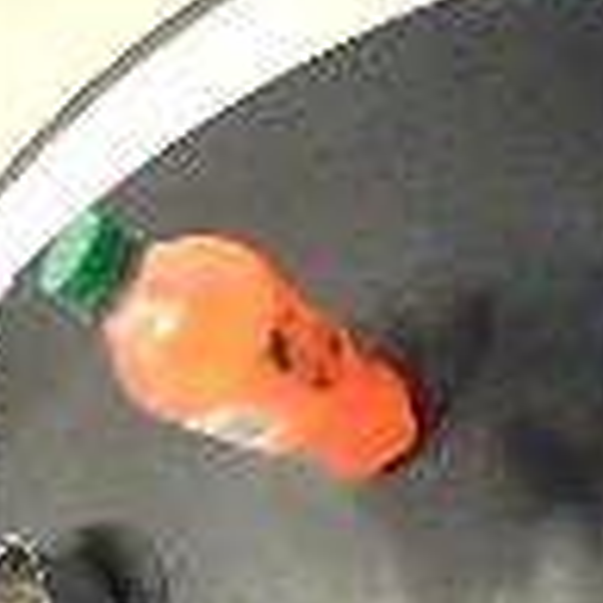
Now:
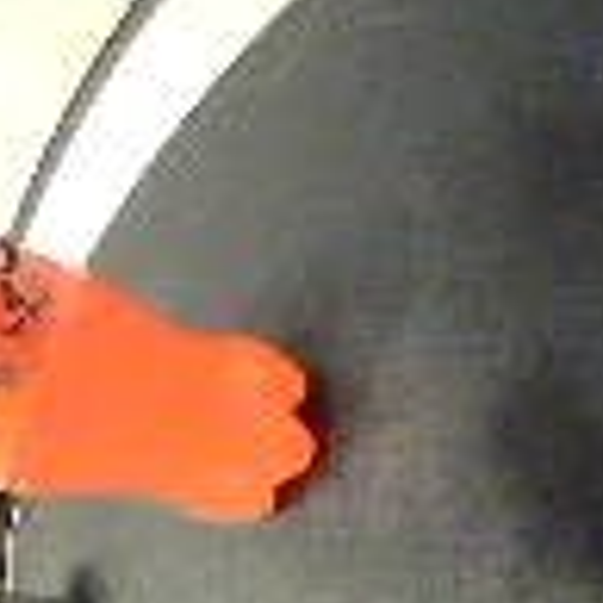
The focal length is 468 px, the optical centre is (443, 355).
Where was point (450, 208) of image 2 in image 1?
[502, 302]
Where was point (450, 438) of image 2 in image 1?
[504, 434]
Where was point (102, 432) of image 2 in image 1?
[354, 416]
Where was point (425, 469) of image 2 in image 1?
[488, 450]
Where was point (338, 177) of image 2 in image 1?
[410, 252]
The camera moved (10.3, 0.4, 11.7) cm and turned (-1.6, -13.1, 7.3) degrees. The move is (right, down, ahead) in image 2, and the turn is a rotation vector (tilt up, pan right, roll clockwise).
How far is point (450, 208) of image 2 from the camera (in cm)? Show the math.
In image 1: (502, 302)
Lens distortion: small
Corrected for the turn = (502, 302) rotated by (1.6, 13.1, -7.3) degrees = (607, 271)
Parallax in x = 607 - 450 = 157 px
Pixels from centre = 607 - 443 = 164 px
Depth = (focal length · move right - pixels from centre · move ahead) / parallax = (468 · 10.3 - 164 · 11.7) / 157 = (4820.4 - 1918.8) / 157 = 2901.6 / 157 = 18.5 cm
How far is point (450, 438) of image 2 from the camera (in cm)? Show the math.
In image 1: (504, 434)
Lens distortion: small
Corrected for the turn = (504, 434) rotated by (1.6, 13.1, -7.3) degrees = (627, 409)
Parallax in x = 627 - 450 = 177 px
Pixels from centre = 627 - 443 = 184 px
Depth = (focal length · move right - pixels from centre · move ahead) / parallax = (468 · 10.3 - 184 · 11.7) / 177 = (4820.4 - 2152.8) / 177 = 2667.6 / 177 = 15.1 cm
